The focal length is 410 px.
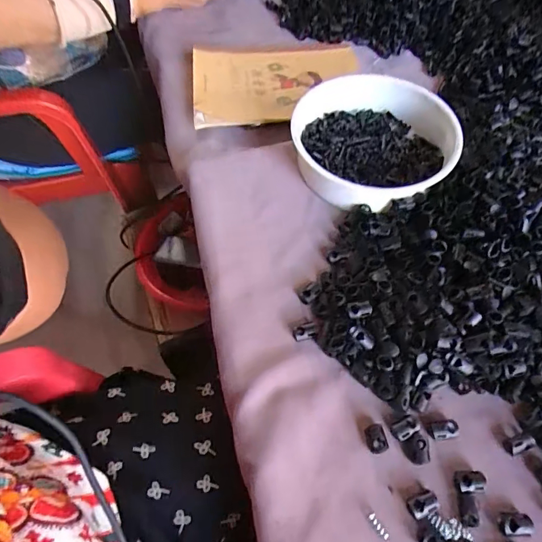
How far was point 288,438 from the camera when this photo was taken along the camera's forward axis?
28.9cm

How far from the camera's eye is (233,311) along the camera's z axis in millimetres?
355

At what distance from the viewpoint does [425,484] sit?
27.1 cm

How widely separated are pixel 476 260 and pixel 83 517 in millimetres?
352

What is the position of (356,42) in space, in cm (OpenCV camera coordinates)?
(11.7, -30.7, 55.3)

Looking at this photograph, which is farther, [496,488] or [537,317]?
[537,317]

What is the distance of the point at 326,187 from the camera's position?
386 mm

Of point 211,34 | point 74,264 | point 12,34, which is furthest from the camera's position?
point 74,264

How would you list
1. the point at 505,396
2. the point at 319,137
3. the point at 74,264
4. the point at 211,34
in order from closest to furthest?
the point at 505,396
the point at 319,137
the point at 211,34
the point at 74,264

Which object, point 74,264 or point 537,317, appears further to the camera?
point 74,264

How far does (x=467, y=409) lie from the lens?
295mm

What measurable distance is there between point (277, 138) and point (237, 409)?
29.3cm

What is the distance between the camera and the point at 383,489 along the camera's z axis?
0.273 metres

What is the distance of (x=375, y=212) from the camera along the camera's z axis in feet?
1.249

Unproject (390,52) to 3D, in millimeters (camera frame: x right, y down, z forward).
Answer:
(162, -292, 546)

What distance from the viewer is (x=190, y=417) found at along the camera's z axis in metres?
0.409

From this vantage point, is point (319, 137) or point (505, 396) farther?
point (319, 137)

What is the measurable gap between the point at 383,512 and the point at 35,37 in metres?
0.632

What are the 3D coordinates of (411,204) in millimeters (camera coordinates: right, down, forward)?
(130, -60, 366)

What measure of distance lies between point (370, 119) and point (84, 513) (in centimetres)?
44.1

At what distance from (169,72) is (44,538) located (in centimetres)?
55.3

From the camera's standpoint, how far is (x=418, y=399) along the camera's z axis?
296mm

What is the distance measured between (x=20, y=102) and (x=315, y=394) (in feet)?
1.805
